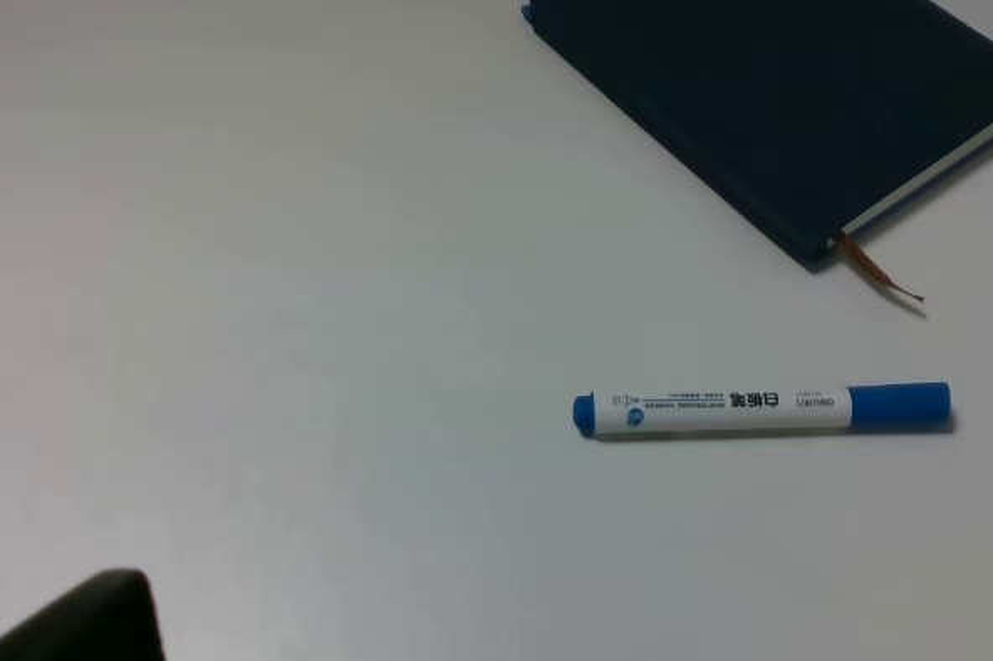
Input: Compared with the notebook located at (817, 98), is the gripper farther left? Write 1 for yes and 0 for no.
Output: 1
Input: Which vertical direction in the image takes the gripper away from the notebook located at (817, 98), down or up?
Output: Down.
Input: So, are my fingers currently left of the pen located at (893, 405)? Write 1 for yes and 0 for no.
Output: 1
